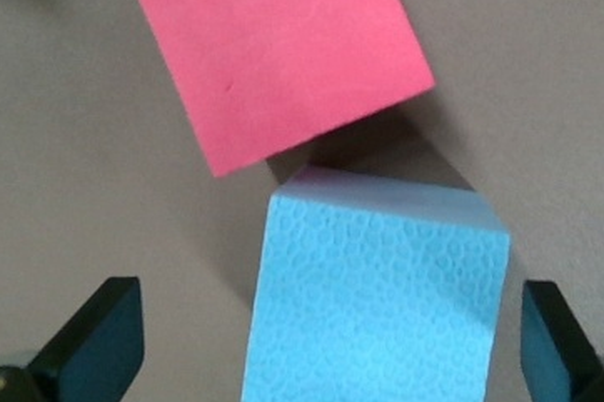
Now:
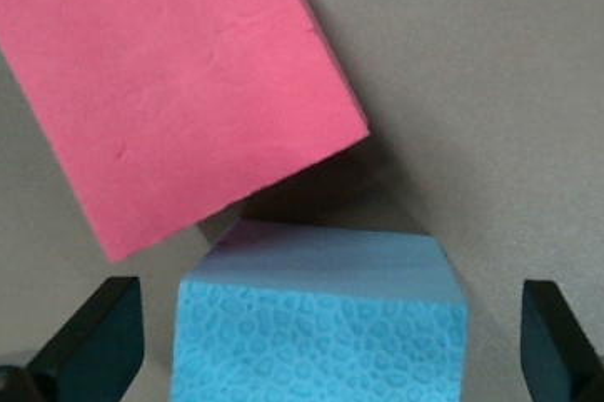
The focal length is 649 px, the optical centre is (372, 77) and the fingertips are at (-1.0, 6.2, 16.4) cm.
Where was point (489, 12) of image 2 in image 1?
out of view
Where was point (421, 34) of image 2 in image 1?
[478, 12]
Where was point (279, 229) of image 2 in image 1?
[343, 174]
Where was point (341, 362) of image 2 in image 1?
[399, 272]
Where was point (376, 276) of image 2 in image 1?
[431, 208]
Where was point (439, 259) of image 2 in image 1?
[483, 206]
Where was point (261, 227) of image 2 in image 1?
[327, 172]
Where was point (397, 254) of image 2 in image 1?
[447, 199]
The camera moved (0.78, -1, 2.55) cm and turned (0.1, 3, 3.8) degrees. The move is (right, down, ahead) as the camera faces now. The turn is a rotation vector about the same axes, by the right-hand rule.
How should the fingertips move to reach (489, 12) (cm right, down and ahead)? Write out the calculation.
Same point in image 1: out of view, so can't triangulate
Depth by eye: about 19.1 cm
Right of the camera = (x - centre x) * depth / focal length = (489 - 372) * 19.1 / 649 = 3.4 cm
Down from the camera = (y - centre y) * depth / focal length = (12 - 77) * 19.1 / 649 = -1.9 cm
From the fingertips = (right, down, depth) - fingertips = (3.4, -1.9, 19.1) - (-1.0, 6.2, 16.4) = (4.4, -8.1, 2.7) cm
Is that point where the fingertips would close? no
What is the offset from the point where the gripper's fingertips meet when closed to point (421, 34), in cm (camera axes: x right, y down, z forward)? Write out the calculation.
Same point in image 1: (478, 12)
Lens distortion: small
Corrected for the turn = (478, 12) rotated by (-0.1, -3, -3.8) degrees = (439, 8)
Shift in y = 8 - 34 = -26 px
Pixels from centre = 8 - 77 = -69 px
Depth = (focal length * move down - pixels from centre * move ahead) / shift = (649 * (-1) - (-69) * 2.55) / (-26) = (-649 - (-175.95)) / (-26) = -473.05 / (-26) = 18.2 cm
Right of the camera = (x - centre x) * depth / focal length = (421 - 372) * 18.2 / 649 = 1.4 cm
Down from the camera = (y - centre y) * depth / focal length = (34 - 77) * 18.2 / 649 = -1.2 cm
From the fingertips = (right, down, depth) - fingertips = (1.4, -1.2, 18.2) - (-1.0, 6.2, 16.4) = (2.4, -7.4, 1.8) cm
Is that point where the fingertips would close? no
